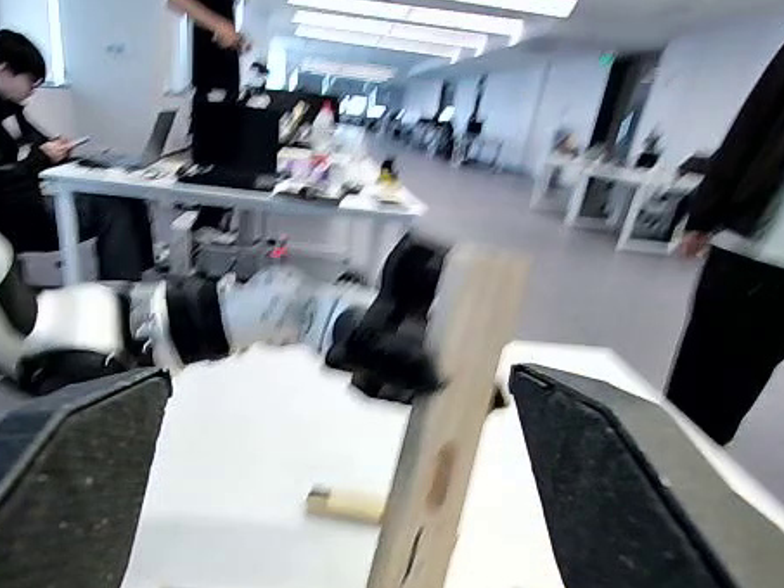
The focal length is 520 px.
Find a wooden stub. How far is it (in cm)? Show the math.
Pixel: (478, 293)
Opposite edges: (391, 487), (462, 505)
Size in the image = sqrt((462 - 391)**2 + (505 - 487)**2) = 73 px
Actual size ~ 3.7 cm
Distance from the camera = focal length * actual size / size in the image = 520 * 3.7 / 73 = 26.4 cm
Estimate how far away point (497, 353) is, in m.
0.251
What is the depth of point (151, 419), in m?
0.092
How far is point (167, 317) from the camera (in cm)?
35.4
